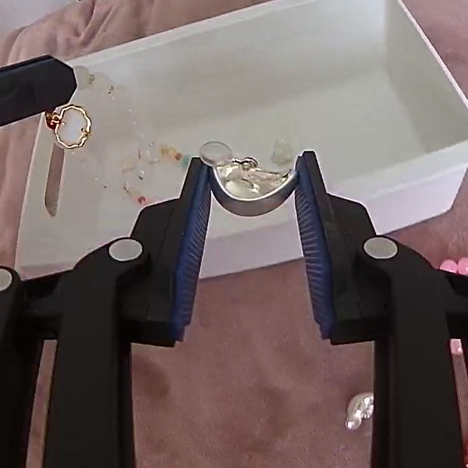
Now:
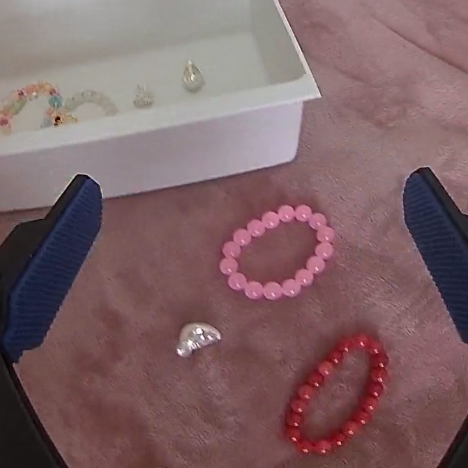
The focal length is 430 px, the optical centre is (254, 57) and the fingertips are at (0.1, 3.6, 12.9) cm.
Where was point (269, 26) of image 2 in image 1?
[418, 71]
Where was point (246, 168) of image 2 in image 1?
[405, 224]
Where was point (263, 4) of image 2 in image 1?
[409, 48]
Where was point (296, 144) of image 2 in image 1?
[455, 194]
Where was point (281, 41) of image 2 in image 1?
[438, 91]
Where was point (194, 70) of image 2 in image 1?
[333, 120]
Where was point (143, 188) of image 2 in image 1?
[297, 256]
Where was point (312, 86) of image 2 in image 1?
out of view
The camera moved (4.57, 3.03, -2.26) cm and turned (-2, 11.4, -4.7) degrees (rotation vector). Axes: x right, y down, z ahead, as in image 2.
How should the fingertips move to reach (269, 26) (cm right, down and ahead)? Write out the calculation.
Match in image 1: (418, 71)
Lens distortion: too large to triangulate
Depth by eye ≈ 34.0 cm
Right of the camera = (x − centre x) × depth / focal length = (269 − 254) × 34.0 / 430 = 1.2 cm
Down from the camera = (y − centre y) × depth / focal length = (26 − 57) × 34.0 / 430 = -2.5 cm
Offset = (right, down, depth) − fingertips = (1.2, -2.5, 34.0) − (0.1, 3.6, 12.9) = (1.1, -6.1, 21.1) cm
If I closed now, would that point be between the fingertips? no
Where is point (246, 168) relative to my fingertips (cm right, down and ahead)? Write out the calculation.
Match in image 1: (405, 224)
Lens distortion: too large to triangulate
Depth by eye ≈ 31.3 cm
Right of the camera ≈ -0.6 cm
Down from the camera ≈ 8.3 cm
Offset = (right, down, depth) − fingertips = (-0.6, 8.3, 31.3) − (0.1, 3.6, 12.9) = (-0.7, 4.7, 18.4) cm
If I closed now, would that point be between the fingertips? no
